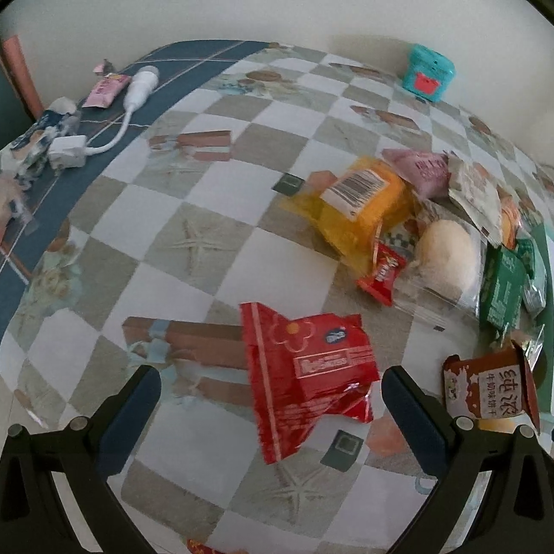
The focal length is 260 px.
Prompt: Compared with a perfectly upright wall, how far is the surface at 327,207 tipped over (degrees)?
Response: 51

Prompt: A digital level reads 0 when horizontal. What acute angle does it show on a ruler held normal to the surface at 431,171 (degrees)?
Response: 76

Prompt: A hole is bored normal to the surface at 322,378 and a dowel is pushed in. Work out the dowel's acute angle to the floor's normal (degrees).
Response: 16

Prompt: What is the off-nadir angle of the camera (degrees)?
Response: 23

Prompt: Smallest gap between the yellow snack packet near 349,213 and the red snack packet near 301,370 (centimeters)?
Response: 2.6

